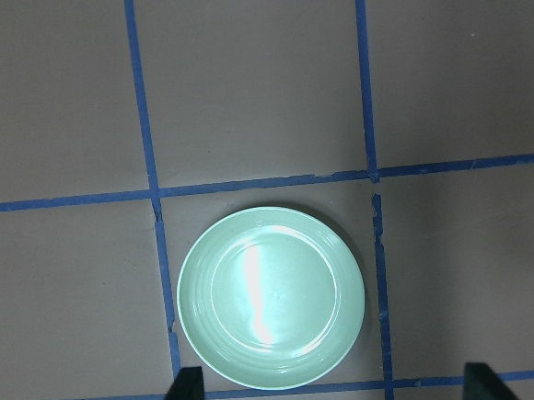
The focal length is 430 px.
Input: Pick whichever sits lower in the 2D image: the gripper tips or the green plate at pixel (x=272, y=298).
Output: the gripper tips
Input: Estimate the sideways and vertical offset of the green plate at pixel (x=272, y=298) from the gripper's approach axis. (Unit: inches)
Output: 1.6in left / 2.5in down
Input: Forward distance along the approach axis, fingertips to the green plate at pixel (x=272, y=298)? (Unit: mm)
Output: about 318mm
